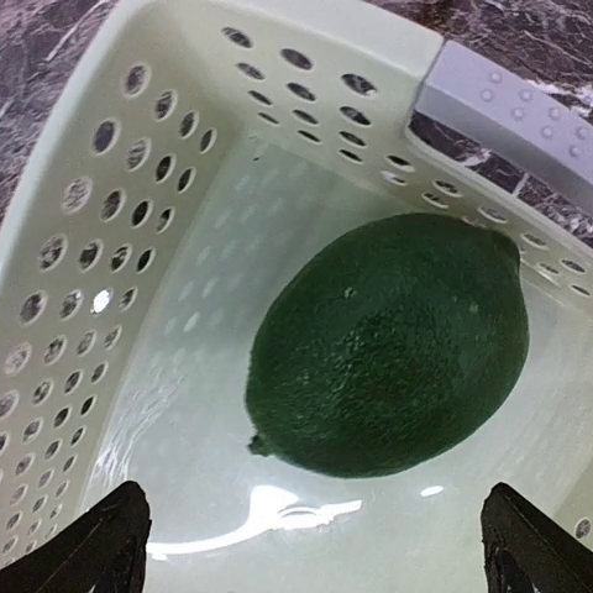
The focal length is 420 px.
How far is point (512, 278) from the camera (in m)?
0.11
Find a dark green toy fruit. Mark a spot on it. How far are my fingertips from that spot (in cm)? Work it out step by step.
Where the fingertips would meet: at (316, 512), depth ≈ 9.4 cm
Dark green toy fruit: at (391, 349), depth ≈ 10.2 cm
Ahead = object depth - fingertip depth = 10.2 - 9.4 = 0.8 cm
Right of the fingertips ≈ 1.8 cm
Down from the fingertips ≈ -3.9 cm
Distance = sqrt(ahead^2 + right^2 + down^2) = sqrt(0.8^2 + 1.8^2 + (-3.9)^2) = 4.4 cm
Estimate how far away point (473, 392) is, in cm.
10.4
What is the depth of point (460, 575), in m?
0.15
